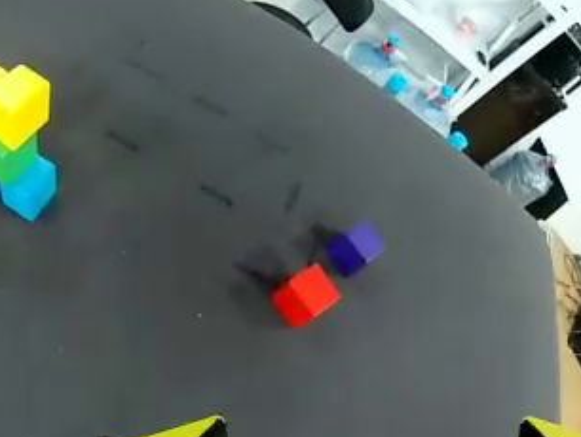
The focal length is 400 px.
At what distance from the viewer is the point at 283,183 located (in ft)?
1.147

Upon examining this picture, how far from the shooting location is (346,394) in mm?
271

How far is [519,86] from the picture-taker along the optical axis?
1.490 meters

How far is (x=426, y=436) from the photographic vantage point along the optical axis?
27.8 centimetres

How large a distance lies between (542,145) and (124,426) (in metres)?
2.232

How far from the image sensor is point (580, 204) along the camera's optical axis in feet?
6.691

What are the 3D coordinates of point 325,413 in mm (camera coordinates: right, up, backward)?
(20, -135, -256)

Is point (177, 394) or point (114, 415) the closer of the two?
point (114, 415)

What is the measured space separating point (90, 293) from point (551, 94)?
1.830 meters

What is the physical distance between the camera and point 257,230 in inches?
12.28

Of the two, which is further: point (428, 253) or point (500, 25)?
point (500, 25)

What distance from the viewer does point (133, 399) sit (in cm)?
20.9

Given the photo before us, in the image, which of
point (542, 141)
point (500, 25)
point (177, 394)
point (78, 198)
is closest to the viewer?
point (177, 394)

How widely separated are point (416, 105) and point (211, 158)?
113.1 cm

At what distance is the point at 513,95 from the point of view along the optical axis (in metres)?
1.533

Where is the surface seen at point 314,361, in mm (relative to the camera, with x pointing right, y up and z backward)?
(15, -102, -274)

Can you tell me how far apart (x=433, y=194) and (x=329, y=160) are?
0.145 m

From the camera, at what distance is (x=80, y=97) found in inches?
11.66

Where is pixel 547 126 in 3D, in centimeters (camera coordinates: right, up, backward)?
(136.7, 56.8, -185.0)

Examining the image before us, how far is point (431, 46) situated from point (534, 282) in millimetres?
1517

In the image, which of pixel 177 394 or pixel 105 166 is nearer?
pixel 177 394

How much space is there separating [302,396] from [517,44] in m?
1.897

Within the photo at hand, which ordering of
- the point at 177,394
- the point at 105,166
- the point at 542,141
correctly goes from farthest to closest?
1. the point at 542,141
2. the point at 105,166
3. the point at 177,394
